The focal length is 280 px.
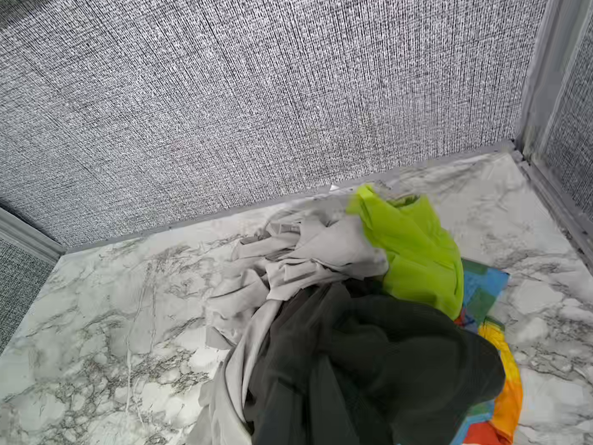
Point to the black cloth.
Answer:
[351,359]

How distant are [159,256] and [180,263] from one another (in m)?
0.074

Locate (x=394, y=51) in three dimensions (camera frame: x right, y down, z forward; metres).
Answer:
(0.158, -0.259, 0.437)

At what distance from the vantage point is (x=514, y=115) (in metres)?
0.499

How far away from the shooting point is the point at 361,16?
15.87 inches

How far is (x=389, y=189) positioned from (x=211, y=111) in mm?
370

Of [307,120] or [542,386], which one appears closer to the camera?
[542,386]

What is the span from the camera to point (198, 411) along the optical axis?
440mm

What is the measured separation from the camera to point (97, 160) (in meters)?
0.638

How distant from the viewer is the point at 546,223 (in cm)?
41.0

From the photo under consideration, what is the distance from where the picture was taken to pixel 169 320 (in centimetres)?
55.4

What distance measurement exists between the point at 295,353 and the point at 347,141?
0.515 meters

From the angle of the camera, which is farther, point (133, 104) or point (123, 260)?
point (123, 260)

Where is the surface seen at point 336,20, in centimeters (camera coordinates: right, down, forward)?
(6.1, -28.5, 41.0)

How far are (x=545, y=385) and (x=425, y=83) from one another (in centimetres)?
42.9

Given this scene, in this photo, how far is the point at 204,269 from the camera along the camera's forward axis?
59.8 cm

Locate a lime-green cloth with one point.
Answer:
(418, 253)

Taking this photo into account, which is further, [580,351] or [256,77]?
[256,77]

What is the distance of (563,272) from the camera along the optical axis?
36.9 centimetres
